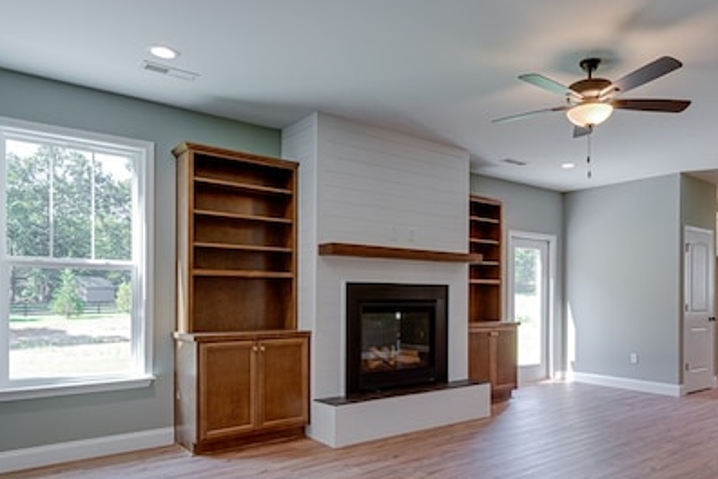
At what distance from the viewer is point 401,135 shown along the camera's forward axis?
550 cm

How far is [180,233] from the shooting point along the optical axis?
15.7 feet

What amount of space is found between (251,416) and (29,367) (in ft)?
5.31

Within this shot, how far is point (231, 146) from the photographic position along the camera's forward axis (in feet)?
17.3

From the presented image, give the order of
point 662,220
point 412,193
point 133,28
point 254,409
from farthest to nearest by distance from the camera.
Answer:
point 662,220 → point 412,193 → point 254,409 → point 133,28

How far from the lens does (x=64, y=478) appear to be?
384 cm

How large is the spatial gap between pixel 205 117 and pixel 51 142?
1231 mm

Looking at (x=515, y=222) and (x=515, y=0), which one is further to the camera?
(x=515, y=222)

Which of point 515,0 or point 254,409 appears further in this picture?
point 254,409

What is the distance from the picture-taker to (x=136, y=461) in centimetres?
418

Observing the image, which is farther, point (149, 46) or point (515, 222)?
point (515, 222)

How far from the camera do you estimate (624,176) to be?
277 inches

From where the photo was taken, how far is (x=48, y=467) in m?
4.08

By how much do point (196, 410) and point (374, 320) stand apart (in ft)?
5.87

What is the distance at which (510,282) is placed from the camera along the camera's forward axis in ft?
24.5

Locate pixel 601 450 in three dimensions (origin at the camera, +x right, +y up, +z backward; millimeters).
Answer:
(1958, -1706, -4186)

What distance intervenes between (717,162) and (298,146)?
470 cm

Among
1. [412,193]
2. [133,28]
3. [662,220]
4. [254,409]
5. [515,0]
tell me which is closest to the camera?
[515,0]

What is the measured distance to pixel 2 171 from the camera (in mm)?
4248

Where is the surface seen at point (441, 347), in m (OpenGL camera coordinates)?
(0.86, -1.12, -5.60)

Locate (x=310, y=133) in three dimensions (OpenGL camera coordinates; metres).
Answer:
(-0.40, 0.92, -5.08)

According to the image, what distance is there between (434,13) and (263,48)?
1.17 m

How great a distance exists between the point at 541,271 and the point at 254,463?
5.29 m
